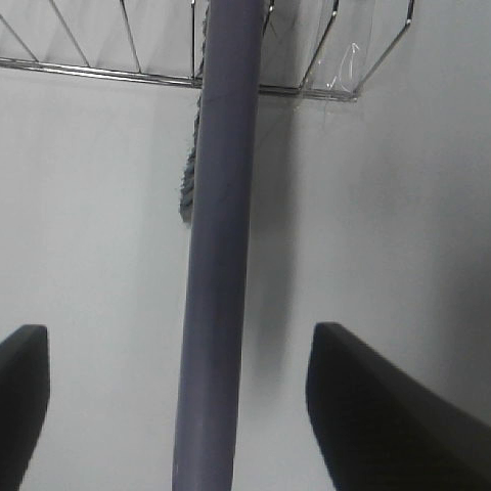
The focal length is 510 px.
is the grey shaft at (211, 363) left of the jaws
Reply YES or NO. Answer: NO
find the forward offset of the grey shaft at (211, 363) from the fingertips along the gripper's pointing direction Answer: 7.8 centimeters
